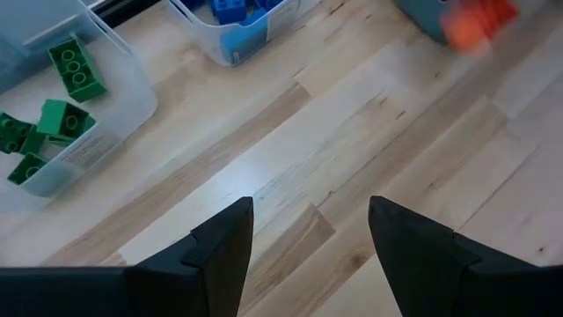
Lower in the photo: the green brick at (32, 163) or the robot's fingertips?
the robot's fingertips
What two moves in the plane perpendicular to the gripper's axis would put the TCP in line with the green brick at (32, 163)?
left: 26cm and down: 4cm
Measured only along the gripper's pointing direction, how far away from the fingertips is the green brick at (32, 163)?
16cm
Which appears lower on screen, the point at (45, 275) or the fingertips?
the point at (45, 275)
